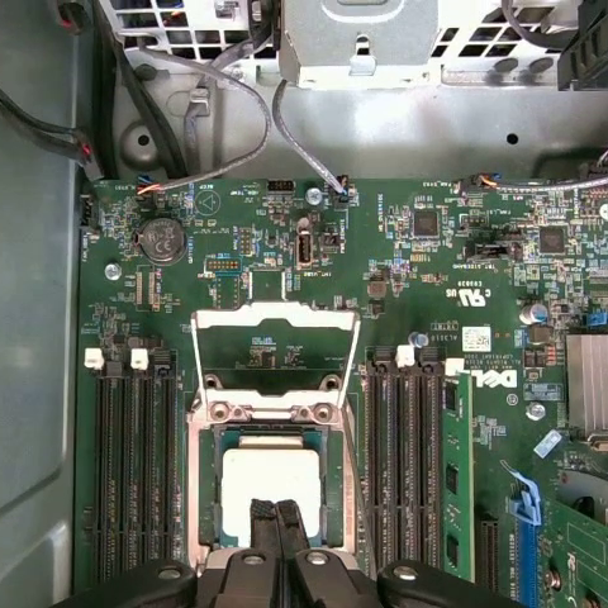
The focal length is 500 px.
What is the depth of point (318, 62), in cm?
15.5
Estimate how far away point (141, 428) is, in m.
0.229
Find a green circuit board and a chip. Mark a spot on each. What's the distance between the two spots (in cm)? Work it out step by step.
Green circuit board: at (438, 262), depth ≈ 23.2 cm
Chip: at (551, 234), depth ≈ 23.0 cm
Gap across the image ≈ 5.3 cm
Depth gap = 23.2 - 23.0 = 0.2 cm
Total distance = √(gap across the image² + depth gap²) = √(5.3² + 0.2²) = 5.3 cm
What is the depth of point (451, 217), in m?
0.233
